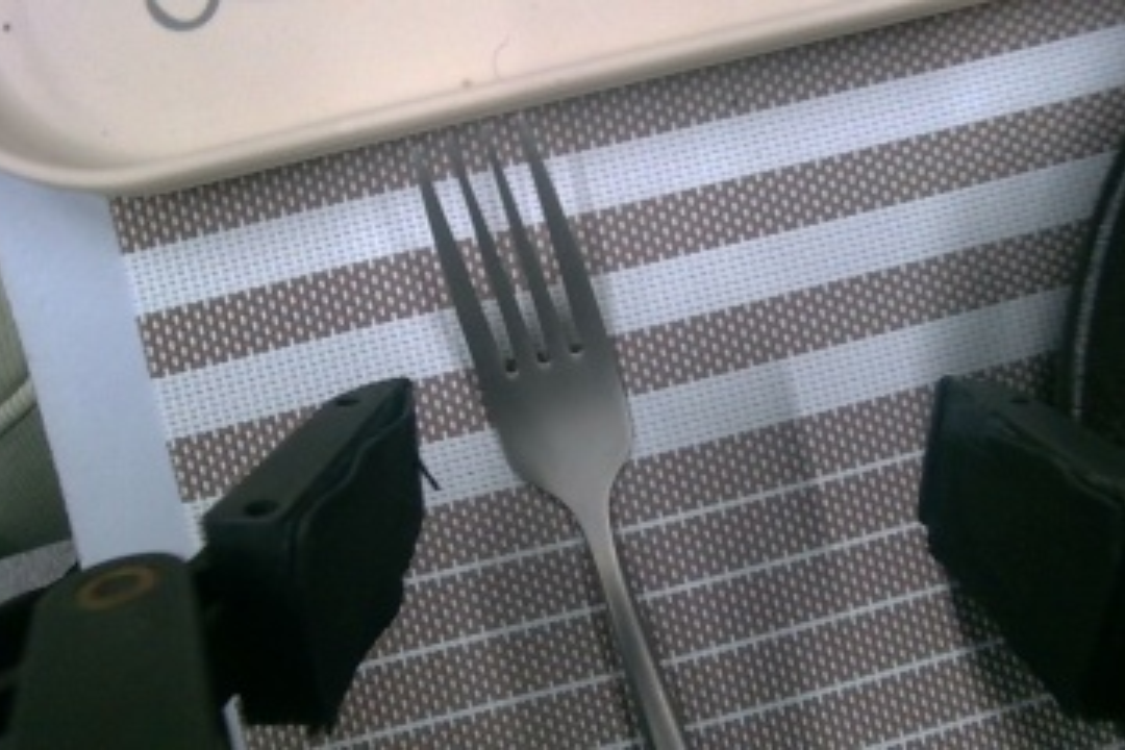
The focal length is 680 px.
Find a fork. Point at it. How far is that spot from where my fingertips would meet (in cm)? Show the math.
Where the fingertips would meet: pixel (665, 414), depth ≈ 11.2 cm
Fork: pixel (554, 395), depth ≈ 12.3 cm
Forward = object depth − fingertip depth = 12.3 − 11.2 = 1.1 cm
Right of the fingertips ≈ -1.9 cm
Down from the fingertips ≈ -0.3 cm
Straight-line distance = √(forward² + right² + down²) = √(1.1² + (-1.9)² + (-0.3)²) = 2.2 cm
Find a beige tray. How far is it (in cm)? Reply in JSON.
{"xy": [107, 101], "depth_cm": 11.7}
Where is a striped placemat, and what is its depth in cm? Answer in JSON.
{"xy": [829, 192], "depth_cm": 12.6}
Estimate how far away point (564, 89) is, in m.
0.113
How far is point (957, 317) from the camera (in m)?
0.128
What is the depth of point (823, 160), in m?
0.126
